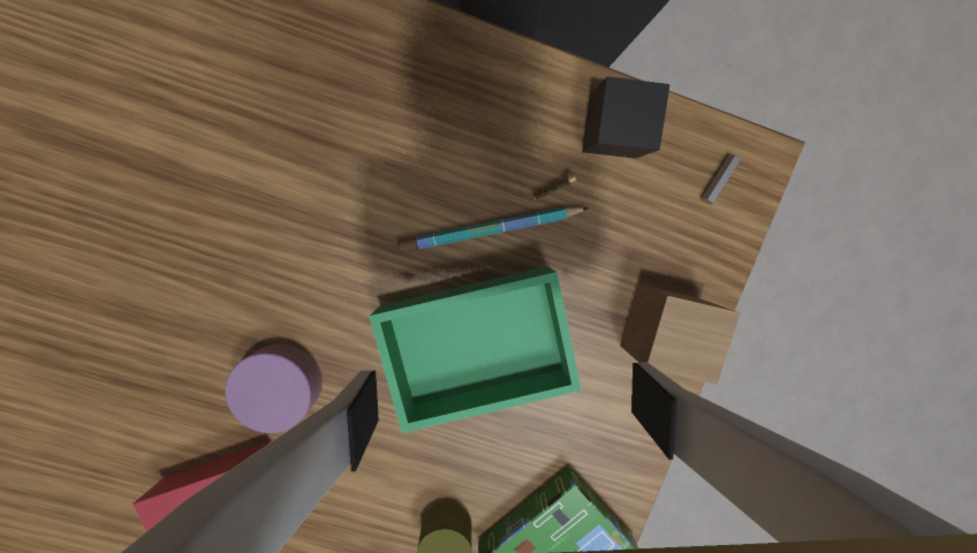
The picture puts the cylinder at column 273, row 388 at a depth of 10.0 inches.
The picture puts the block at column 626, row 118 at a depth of 8.9 inches.
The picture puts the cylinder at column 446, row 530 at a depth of 10.5 inches.
